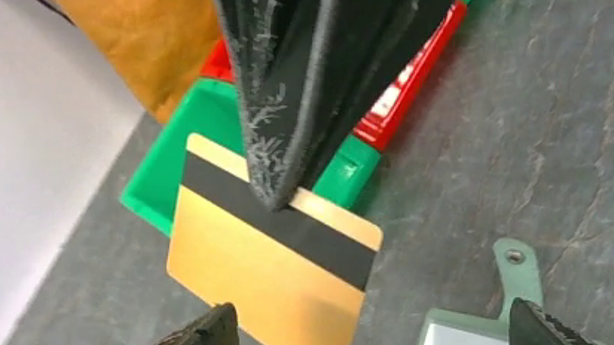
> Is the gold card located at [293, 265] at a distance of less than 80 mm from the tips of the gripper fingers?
yes
